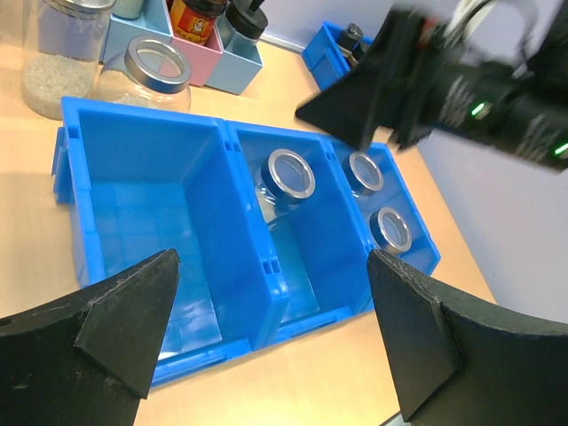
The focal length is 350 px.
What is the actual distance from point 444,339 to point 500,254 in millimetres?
842

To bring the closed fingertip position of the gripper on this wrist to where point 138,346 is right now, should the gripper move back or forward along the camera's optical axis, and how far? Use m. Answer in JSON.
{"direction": "back", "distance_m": 0.039}

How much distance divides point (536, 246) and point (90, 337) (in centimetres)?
87.8

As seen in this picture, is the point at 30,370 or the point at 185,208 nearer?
the point at 30,370

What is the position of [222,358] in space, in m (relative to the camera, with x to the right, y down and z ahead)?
(-0.059, 0.129, 0.316)

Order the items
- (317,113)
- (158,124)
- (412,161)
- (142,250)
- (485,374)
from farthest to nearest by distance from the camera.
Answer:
(412,161) → (142,250) → (158,124) → (317,113) → (485,374)

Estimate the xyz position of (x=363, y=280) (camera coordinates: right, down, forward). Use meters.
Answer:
(0.092, 0.075, 0.416)

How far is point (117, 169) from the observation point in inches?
14.59

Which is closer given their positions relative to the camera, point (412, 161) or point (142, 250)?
point (142, 250)

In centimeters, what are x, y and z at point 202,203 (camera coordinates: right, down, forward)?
(-9.6, -1.7, 39.9)

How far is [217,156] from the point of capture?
0.369m

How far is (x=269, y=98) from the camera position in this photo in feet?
2.071

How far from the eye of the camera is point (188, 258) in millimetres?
398

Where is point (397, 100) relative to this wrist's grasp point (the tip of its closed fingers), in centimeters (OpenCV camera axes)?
(8.7, -10.2, 10.4)

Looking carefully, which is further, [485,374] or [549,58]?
[549,58]

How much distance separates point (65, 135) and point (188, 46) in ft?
0.839

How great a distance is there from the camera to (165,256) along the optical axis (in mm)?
137

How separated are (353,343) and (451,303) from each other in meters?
0.429

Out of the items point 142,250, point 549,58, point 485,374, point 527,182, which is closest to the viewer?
point 485,374

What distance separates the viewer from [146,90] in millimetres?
368

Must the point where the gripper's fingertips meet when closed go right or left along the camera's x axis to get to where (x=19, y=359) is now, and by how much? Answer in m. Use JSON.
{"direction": "left", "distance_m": 0.043}

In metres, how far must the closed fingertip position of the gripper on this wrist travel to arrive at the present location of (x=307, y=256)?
0.344

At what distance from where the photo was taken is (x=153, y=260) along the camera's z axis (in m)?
0.129

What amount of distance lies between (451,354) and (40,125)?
0.443m

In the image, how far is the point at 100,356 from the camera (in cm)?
8.9

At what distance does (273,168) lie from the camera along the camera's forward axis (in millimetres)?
393

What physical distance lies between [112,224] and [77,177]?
4.54 inches
